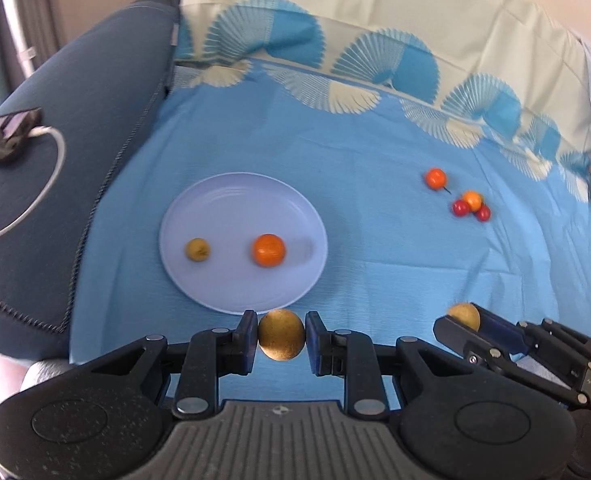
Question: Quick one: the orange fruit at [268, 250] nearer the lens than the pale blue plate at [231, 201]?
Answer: Yes

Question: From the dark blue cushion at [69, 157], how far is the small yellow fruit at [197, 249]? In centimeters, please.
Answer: Around 17.8 cm

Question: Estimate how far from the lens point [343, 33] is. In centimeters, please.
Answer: Around 51.1 cm

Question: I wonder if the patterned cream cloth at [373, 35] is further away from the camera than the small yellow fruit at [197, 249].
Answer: Yes

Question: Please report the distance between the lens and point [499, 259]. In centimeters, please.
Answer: Around 42.5 cm

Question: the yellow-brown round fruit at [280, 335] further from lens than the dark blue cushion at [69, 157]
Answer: No

